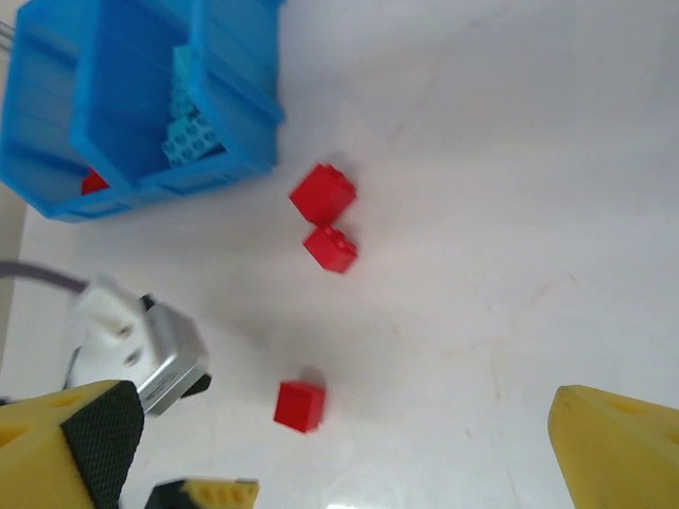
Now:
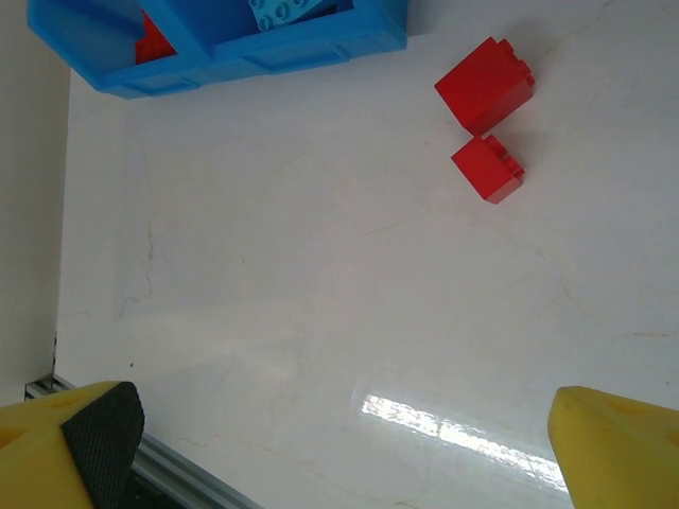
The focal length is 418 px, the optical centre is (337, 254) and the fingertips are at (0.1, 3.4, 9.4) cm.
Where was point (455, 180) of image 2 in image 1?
[310, 260]
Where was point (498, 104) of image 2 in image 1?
[327, 204]
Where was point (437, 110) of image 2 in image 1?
[293, 213]
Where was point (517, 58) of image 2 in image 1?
[336, 174]
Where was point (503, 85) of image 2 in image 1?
[327, 191]
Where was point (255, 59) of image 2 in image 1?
[168, 187]
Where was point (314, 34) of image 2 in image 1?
[206, 167]
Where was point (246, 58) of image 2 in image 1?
[162, 187]
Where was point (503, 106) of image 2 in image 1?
[332, 206]
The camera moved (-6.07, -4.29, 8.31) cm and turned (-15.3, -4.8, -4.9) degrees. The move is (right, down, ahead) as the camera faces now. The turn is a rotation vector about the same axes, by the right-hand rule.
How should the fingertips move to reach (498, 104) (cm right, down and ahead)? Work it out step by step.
In image 1: (327, 204)
Lens distortion: small
With the camera's turn undone = (327, 204) rotated by (15.3, 4.8, 4.9) degrees = (372, 85)
Shift in x = 372 − 498 = -126 px
Pixels from centre = 372 − 337 = 35 px
Depth = (focal length × move right − pixels from centre × move ahead) / shift = (418 × (-6.07) − 35 × 8.31) / (-126) = (-2537.26 − 290.85) / (-126) = -2828.11 / (-126) = 22.4 cm
Right of the camera = (x − centre x) × depth / focal length = (498 − 337) × 22.4 / 418 = 8.6 cm
Down from the camera = (y − centre y) × depth / focal length = (104 − 254) × 22.4 / 418 = -8.0 cm
Offset = (right, down, depth) − fingertips = (8.6, -8.0, 22.4) − (0.1, 3.4, 9.4) = (8.5, -11.4, 13.0) cm
If I closed now, would that point be between the fingertips? no
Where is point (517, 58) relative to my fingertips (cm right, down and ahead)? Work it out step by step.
In image 1: (336, 174)
Lens distortion: small
With the camera's turn undone = (336, 174) rotated by (15.3, 4.8, 4.9) degrees = (385, 50)
Shift in x = 385 − 517 = -132 px
Pixels from centre = 385 − 337 = 48 px
Depth = (focal length × move right − pixels from centre × move ahead) / shift = (418 × (-6.07) − 48 × 8.31) / (-132) = (-2537.26 − 398.88) / (-132) = -2936.14 / (-132) = 22.2 cm
Right of the camera ≈ 9.7 cm
Down from the camera ≈ -10.6 cm
Offset = (right, down, depth) − fingertips = (9.7, -10.6, 22.2) − (0.1, 3.4, 9.4) = (9.6, -14.0, 12.8) cm
If I closed now, would that point be between the fingertips? no
